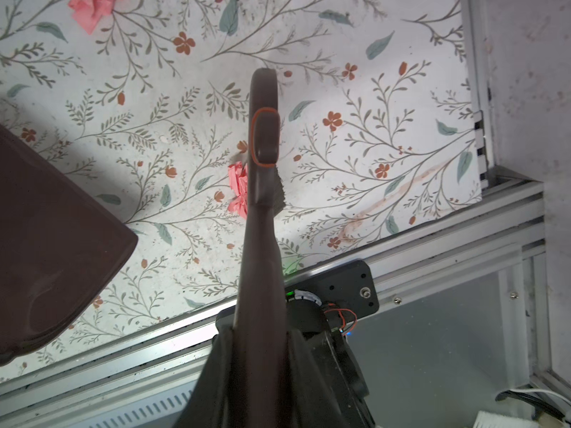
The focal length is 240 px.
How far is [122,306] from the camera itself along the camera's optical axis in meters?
0.278

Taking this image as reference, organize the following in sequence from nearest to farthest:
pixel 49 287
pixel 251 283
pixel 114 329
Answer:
pixel 251 283 → pixel 49 287 → pixel 114 329

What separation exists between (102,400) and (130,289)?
0.555 ft

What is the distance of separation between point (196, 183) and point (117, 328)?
20.6 cm

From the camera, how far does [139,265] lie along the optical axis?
267 millimetres

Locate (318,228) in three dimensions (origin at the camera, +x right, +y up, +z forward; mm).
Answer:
(37, -16, 286)

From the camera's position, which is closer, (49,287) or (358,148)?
(49,287)

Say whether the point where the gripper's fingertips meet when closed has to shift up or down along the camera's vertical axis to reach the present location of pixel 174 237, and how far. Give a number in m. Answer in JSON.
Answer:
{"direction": "up", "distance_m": 0.023}

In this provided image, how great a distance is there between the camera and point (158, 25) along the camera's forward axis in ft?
0.683

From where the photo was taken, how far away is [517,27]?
0.895 feet

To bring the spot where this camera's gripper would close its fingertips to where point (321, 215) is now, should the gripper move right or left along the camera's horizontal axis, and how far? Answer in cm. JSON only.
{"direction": "right", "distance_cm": 5.1}

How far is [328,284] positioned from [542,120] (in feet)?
0.929

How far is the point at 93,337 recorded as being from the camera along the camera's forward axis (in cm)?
28.4

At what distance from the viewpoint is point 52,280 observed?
187 mm

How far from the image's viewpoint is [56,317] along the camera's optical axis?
0.614ft

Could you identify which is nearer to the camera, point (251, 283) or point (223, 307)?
point (251, 283)

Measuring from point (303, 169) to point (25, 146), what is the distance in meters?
0.258

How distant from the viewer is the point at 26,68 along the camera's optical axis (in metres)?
0.200

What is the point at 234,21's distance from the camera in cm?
21.7

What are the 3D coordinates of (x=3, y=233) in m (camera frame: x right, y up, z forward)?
(-0.235, -0.015, 0.175)

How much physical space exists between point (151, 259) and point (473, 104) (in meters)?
0.402

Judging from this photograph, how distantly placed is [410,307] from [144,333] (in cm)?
34.4

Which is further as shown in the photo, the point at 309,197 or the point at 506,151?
the point at 506,151

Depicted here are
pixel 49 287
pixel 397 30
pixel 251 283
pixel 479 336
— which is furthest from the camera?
pixel 479 336

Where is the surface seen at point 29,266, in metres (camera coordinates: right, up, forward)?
(-0.217, -0.042, 0.181)

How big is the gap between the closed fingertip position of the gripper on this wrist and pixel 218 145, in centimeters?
19.9

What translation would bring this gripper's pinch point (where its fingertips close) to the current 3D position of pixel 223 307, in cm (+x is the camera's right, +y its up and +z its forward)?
(-6.8, -6.2, 20.2)
